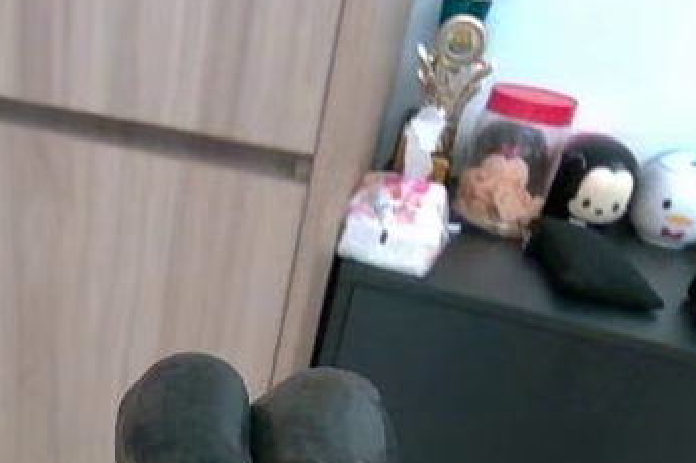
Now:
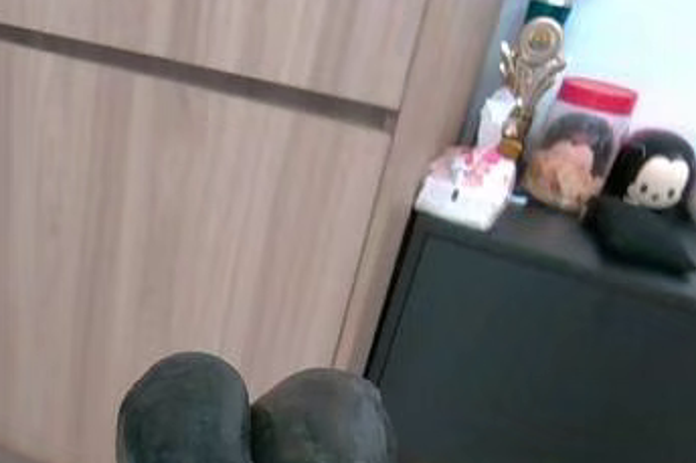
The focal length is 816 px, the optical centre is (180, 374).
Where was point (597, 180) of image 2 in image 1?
[537, 200]
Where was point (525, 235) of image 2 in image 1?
[467, 279]
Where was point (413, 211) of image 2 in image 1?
[336, 258]
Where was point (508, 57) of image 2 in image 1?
[427, 62]
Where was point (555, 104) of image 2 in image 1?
[484, 115]
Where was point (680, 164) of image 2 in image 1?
[624, 174]
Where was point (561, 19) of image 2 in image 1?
[481, 15]
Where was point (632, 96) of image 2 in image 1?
[571, 104]
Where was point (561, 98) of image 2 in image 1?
[491, 109]
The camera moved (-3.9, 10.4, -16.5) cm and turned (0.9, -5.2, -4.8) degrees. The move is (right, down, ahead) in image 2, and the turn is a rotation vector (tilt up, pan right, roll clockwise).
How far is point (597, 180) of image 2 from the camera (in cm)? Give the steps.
Match in image 1: (537, 200)
Lens distortion: small
Without the rotation = (537, 200) rotated by (-0.9, 5.2, 4.8) degrees = (641, 241)
Parallax in y = 241 − 180 = 61 px
Pixels from centre = 241 − 374 = -133 px
Depth = (focal length × move down − pixels from centre × move ahead) / parallax = (816 × 10.4 − (-133) × (-16.5)) / 61 = (8486.4 − 2194.5) / 61 = 6291.9 / 61 = 103.1 cm
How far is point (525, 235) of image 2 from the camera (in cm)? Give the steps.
Match in image 1: (467, 279)
Lens distortion: small
Without the rotation = (467, 279) rotated by (-0.9, 5.2, 4.8) degrees = (559, 317)
Parallax in y = 317 − 235 = 82 px
Pixels from centre = 317 − 374 = -57 px
Depth = (focal length × move down − pixels from centre × move ahead) / parallax = (816 × 10.4 − (-57) × (-16.5)) / 82 = (8486.4 − 940.5) / 82 = 7545.9 / 82 = 92.0 cm
